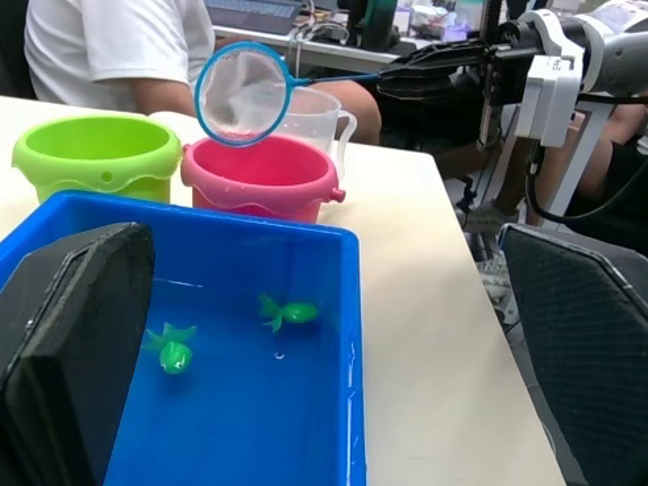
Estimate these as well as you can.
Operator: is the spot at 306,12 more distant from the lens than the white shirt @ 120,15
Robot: yes
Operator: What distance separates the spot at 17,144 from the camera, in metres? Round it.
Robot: 0.35
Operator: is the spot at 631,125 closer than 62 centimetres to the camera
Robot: no
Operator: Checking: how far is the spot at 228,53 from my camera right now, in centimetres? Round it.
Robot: 37
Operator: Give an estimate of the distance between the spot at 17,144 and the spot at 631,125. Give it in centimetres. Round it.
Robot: 161
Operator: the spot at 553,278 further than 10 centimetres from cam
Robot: no
